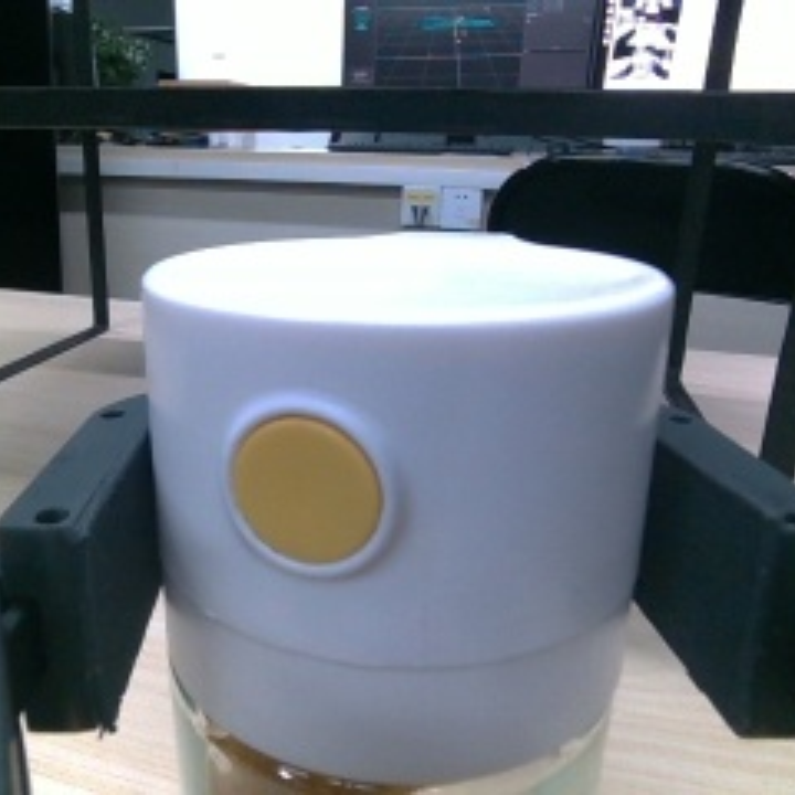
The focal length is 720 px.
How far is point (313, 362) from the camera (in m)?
0.07
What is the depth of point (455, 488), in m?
0.07
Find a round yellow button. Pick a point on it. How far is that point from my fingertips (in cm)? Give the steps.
Where the fingertips would meet: pixel (379, 439), depth ~ 11.2 cm
Round yellow button: pixel (306, 488), depth ~ 7.0 cm
Forward = object depth - fingertip depth = 7.0 - 11.2 = -4.2 cm
Right of the fingertips ~ -1.0 cm
Down from the fingertips ~ 0.2 cm
Total distance = sqrt(forward**2 + right**2 + down**2) = sqrt((-4.2)**2 + (-1.0)**2 + 0.2**2) = 4.3 cm
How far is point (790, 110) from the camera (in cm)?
22.2
